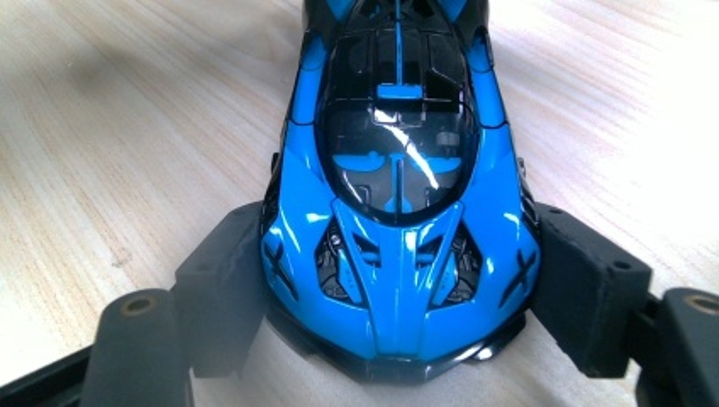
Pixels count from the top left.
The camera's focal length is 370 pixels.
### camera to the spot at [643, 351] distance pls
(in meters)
That's 0.060m.

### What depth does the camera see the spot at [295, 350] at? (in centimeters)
I'd say 9.1cm.

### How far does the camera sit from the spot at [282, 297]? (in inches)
Around 2.9in.

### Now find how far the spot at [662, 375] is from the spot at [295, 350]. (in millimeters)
~72mm

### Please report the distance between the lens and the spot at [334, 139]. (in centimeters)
The spot at [334, 139] sits about 8.2cm away.

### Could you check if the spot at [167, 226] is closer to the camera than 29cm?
yep

